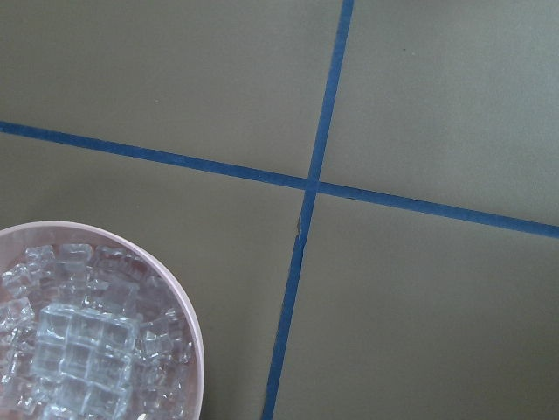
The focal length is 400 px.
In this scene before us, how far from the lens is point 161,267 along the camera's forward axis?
0.273m

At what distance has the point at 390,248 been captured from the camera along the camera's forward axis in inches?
13.83

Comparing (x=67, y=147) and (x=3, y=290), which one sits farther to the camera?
(x=67, y=147)

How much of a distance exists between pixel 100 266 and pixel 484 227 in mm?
319

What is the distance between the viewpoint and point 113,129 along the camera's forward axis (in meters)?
0.366

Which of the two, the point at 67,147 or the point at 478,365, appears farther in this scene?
the point at 67,147

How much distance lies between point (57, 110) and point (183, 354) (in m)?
0.248

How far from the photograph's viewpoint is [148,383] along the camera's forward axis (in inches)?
11.95

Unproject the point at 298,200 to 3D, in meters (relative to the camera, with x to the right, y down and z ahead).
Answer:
(0.016, -0.007, 0.357)

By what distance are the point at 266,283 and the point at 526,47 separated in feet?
1.016

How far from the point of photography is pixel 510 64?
1.169 feet

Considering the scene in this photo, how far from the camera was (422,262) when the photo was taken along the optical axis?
0.350m

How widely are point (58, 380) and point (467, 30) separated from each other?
1.448ft

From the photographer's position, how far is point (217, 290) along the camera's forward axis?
35.4 centimetres

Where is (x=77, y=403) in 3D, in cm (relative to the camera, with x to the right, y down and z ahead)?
(-14.9, 14.3, 29.6)

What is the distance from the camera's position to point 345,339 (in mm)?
349

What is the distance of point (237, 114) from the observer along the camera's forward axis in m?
0.363

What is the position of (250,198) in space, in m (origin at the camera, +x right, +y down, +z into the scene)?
(-0.027, -0.009, 0.358)

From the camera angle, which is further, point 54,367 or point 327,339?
point 327,339

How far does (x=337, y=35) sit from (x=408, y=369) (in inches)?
11.79

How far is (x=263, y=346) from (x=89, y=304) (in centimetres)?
14.5
